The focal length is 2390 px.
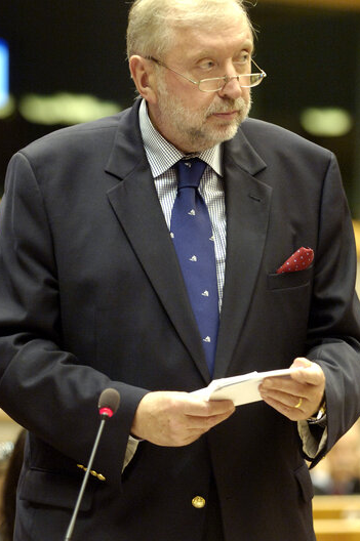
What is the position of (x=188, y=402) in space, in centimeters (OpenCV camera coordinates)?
(1, 21, 375)

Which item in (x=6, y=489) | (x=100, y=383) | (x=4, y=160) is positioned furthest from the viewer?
(x=4, y=160)

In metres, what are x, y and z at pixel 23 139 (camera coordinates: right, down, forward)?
(-1.13, -0.94, 17.30)

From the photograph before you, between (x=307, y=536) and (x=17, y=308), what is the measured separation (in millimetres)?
670

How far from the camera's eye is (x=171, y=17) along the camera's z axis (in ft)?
14.2

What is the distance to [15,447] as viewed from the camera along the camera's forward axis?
5672mm

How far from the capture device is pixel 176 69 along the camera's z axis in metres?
4.35

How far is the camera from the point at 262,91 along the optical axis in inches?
723

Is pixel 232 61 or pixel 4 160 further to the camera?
pixel 4 160

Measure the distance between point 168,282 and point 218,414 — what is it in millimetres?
479

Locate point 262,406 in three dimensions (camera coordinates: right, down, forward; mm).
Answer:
(148, 245, 4312)

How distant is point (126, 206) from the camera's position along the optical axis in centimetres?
435

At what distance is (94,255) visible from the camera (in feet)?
13.9

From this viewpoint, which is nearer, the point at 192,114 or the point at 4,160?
the point at 192,114

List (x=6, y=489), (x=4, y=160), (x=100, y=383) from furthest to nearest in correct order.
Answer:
1. (x=4, y=160)
2. (x=6, y=489)
3. (x=100, y=383)

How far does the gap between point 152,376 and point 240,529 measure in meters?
0.31

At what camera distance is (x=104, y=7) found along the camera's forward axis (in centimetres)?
1733

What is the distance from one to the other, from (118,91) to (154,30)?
43.4 feet

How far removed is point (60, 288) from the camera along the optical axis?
427 cm

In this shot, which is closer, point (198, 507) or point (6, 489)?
point (198, 507)

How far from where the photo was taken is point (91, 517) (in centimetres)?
410

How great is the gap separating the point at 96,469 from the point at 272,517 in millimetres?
362

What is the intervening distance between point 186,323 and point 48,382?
11.9 inches
